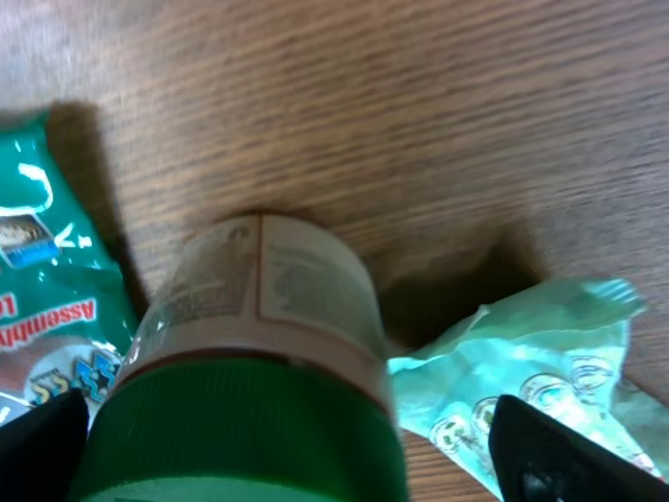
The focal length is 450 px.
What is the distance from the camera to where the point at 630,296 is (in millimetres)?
124

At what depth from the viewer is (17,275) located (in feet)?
0.406

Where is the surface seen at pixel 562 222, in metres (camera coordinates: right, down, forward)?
(0.067, -0.009, 0.141)

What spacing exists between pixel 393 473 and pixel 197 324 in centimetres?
4.5

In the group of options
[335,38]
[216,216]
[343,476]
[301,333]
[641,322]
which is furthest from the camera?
[641,322]

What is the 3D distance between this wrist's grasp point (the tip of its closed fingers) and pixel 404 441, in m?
0.115

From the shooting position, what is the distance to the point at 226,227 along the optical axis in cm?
12.7

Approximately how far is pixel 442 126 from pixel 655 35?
0.052 metres

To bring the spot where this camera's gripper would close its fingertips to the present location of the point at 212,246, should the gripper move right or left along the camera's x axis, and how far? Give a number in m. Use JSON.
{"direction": "left", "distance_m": 0.023}

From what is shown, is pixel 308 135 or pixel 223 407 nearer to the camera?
pixel 223 407

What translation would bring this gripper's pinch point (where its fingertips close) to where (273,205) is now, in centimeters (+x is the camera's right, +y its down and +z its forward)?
(-0.8, -4.8, 4.0)

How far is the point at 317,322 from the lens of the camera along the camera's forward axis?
3.66 inches

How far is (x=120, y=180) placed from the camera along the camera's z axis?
0.422 feet

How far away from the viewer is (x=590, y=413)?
0.132m

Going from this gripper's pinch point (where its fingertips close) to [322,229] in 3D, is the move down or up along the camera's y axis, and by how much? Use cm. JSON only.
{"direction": "up", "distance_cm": 4.1}

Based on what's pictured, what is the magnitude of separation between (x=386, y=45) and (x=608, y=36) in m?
0.053

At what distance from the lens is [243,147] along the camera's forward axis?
0.410 ft

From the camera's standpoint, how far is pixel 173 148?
0.124 metres

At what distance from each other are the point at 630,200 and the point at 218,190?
11.9cm

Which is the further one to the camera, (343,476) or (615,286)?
(615,286)

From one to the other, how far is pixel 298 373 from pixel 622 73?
0.109 metres

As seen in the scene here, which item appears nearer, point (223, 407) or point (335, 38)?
point (223, 407)

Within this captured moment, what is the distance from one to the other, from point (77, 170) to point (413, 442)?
16.4 cm

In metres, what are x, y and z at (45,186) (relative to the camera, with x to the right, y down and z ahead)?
(-0.076, -0.017, 0.111)

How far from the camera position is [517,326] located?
129mm

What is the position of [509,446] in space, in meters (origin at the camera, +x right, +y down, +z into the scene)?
(0.033, 0.038, 0.091)

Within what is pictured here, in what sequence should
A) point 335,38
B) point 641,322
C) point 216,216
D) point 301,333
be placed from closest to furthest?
point 301,333 < point 335,38 < point 216,216 < point 641,322
